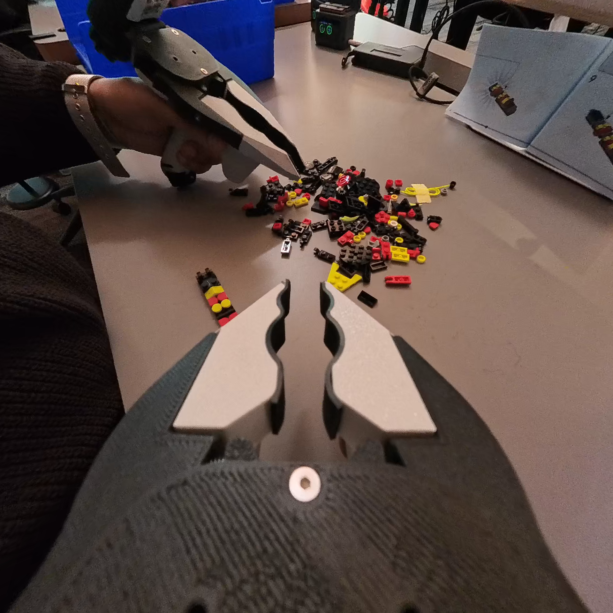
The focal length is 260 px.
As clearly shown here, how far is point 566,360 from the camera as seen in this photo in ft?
0.646

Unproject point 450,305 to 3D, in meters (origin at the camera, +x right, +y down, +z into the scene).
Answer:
(0.126, -0.001, 0.223)

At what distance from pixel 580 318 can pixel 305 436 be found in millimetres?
247

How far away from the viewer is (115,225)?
27.8 centimetres

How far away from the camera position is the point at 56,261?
0.196 metres

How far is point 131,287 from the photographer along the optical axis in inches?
9.31

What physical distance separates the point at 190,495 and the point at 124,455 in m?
0.022

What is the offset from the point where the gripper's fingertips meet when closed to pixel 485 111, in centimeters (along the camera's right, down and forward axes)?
(25.0, -25.8, 20.7)

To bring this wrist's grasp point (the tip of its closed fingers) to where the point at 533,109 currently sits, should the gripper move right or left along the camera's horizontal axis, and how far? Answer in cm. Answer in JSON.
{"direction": "right", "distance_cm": 28.2}

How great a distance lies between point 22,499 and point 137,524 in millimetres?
146

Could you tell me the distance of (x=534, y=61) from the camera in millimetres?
308

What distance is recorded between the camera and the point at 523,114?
12.94 inches

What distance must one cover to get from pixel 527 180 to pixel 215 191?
1.238 ft

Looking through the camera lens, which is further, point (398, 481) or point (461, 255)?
point (461, 255)

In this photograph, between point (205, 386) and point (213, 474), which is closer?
point (213, 474)

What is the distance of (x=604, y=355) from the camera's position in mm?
199

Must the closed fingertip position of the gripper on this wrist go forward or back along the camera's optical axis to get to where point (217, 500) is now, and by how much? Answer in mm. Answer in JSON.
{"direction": "back", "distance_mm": 105}

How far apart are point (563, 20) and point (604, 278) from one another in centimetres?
29.0

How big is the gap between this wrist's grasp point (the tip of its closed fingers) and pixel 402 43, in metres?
0.725

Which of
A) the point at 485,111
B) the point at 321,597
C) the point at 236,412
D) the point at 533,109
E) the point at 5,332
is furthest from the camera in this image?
the point at 485,111

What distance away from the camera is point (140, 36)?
198 millimetres

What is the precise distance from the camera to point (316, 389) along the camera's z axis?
188 mm

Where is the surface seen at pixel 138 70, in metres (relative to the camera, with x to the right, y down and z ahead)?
(-0.134, -0.187, 0.204)

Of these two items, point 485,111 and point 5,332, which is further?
point 485,111

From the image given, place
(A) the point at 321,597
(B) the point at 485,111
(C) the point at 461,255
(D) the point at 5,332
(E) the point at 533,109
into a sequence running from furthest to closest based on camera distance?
(B) the point at 485,111, (E) the point at 533,109, (C) the point at 461,255, (D) the point at 5,332, (A) the point at 321,597

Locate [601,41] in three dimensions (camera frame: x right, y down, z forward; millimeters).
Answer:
(304, -273, 265)

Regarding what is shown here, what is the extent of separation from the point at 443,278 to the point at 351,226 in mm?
104
